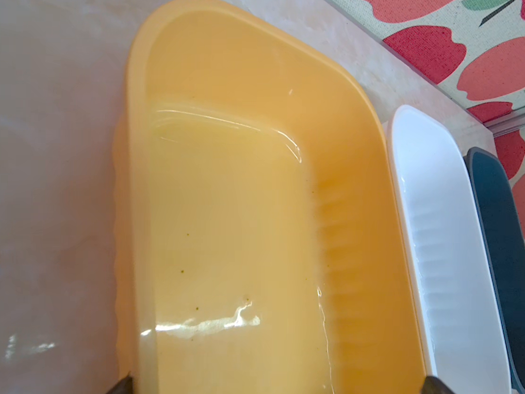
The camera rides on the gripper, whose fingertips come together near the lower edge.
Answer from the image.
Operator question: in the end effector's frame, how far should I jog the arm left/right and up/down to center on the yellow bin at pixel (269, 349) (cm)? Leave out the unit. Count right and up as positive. -0.5, -6.8
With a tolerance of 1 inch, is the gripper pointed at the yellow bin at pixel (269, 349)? no
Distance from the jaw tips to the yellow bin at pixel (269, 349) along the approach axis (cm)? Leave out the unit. 7.5
